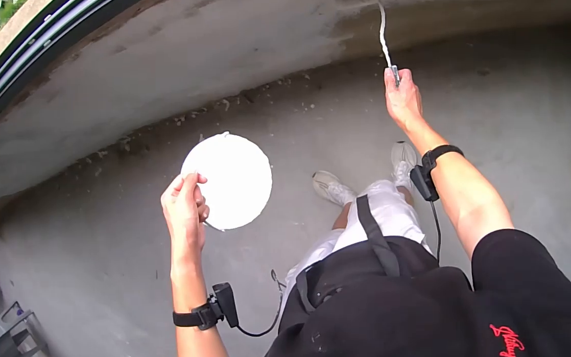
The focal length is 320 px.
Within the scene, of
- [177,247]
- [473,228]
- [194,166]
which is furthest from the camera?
[194,166]

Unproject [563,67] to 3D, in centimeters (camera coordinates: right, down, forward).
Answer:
(138.4, -58.6, 105.8)

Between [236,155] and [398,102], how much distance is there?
0.326 meters

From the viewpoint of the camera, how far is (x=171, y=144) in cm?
158.7

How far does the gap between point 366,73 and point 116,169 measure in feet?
4.666

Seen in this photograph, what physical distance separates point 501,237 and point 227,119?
132.3 centimetres

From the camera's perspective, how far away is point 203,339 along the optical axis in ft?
1.329

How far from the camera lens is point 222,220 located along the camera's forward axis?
57.6 cm

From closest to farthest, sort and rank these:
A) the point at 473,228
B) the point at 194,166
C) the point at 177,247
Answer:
1. the point at 473,228
2. the point at 177,247
3. the point at 194,166

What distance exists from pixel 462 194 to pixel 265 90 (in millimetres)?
1128

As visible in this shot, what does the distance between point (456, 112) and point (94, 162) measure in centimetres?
198.1

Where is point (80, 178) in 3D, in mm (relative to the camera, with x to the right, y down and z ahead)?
(-1273, 9, 1619)

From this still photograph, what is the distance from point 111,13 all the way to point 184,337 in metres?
0.490

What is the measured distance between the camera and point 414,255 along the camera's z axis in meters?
0.531

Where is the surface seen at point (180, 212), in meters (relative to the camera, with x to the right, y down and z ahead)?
(-0.158, 0.051, 0.452)

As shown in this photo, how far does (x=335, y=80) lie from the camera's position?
51.87 inches

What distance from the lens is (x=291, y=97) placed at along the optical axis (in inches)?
54.23

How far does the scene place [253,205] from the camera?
58.6 cm

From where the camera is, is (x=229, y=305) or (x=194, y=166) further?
(x=194, y=166)

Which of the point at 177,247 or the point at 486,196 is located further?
the point at 177,247

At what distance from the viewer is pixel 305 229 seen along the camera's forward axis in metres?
1.445

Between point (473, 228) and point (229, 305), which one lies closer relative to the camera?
point (473, 228)

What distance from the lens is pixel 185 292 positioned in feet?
1.402
